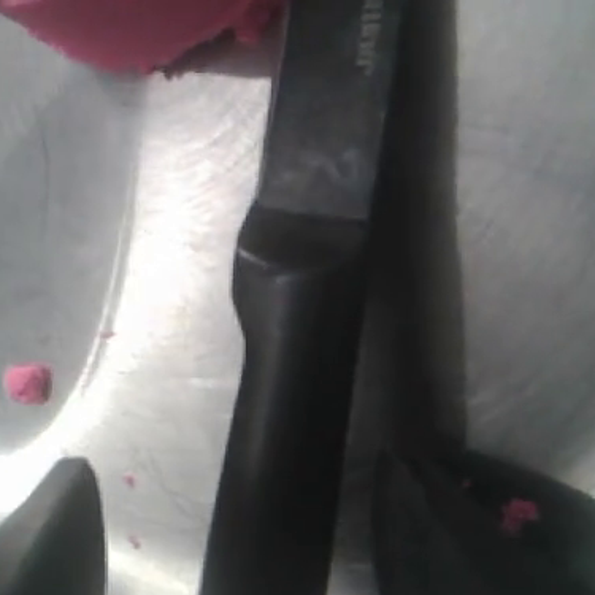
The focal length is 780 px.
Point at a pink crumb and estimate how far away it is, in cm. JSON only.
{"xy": [27, 381], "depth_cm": 16.0}
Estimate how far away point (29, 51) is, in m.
0.15
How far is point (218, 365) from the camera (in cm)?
13.6
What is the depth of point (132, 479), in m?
0.15
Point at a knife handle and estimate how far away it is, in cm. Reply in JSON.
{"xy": [300, 276], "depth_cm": 10.0}
